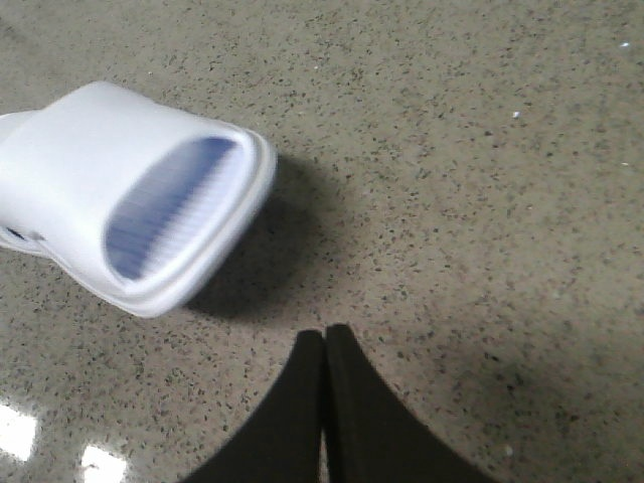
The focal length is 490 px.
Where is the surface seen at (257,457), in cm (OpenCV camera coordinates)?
(-0.9, 3.0, 6.7)

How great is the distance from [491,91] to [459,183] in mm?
58

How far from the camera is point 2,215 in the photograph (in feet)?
0.728

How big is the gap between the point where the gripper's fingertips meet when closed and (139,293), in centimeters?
9.6

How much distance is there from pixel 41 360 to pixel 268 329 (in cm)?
14.1

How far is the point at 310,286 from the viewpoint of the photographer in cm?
24.3

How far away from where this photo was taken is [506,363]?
19.5 centimetres

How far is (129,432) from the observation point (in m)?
0.239

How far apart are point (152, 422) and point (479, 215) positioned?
0.601ft

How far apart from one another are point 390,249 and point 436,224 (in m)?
0.024

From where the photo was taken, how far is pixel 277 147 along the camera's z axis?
0.970 ft

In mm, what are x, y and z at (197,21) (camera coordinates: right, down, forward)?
(-101, -165, 391)

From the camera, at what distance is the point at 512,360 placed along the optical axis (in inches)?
7.66

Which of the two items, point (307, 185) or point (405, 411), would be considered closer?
point (405, 411)

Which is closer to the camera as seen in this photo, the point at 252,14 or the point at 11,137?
the point at 11,137

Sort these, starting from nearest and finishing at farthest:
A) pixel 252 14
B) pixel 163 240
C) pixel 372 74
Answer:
pixel 163 240, pixel 372 74, pixel 252 14

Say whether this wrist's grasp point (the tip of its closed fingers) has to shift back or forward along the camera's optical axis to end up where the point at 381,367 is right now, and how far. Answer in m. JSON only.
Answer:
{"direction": "forward", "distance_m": 0.094}

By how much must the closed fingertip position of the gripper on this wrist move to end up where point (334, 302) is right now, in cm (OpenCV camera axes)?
(0.3, 0.2, 11.7)

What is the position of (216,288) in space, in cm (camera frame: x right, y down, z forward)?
(-5.8, 3.0, 26.2)

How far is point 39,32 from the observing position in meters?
0.482

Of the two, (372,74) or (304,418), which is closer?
(304,418)

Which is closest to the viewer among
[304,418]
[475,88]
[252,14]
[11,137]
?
[304,418]

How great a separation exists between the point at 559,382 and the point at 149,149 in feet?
0.604

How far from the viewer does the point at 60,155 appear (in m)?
0.207

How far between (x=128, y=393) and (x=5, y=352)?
10.1 centimetres

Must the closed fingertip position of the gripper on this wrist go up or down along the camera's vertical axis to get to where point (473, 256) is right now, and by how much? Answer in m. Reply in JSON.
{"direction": "up", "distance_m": 0.021}

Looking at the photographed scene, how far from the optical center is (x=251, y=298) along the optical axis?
0.825 feet
